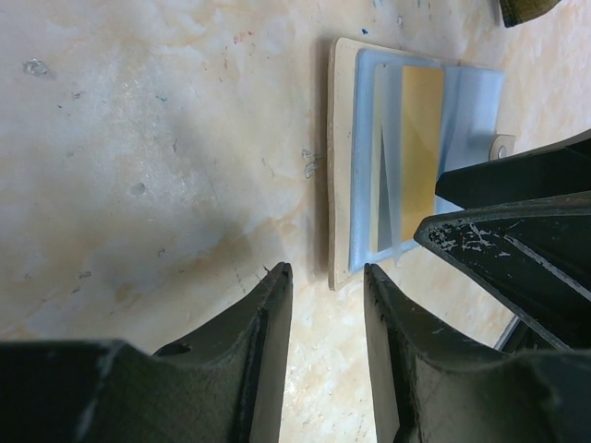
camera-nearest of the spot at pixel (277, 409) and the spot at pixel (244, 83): The spot at pixel (277, 409).
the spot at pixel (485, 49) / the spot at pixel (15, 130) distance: 24.4 cm.
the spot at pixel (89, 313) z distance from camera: 12.1 cm.
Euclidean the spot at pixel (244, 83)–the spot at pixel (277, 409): 10.2 cm.
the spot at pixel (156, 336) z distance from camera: 13.7 cm.
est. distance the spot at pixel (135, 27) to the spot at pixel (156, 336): 9.5 cm.
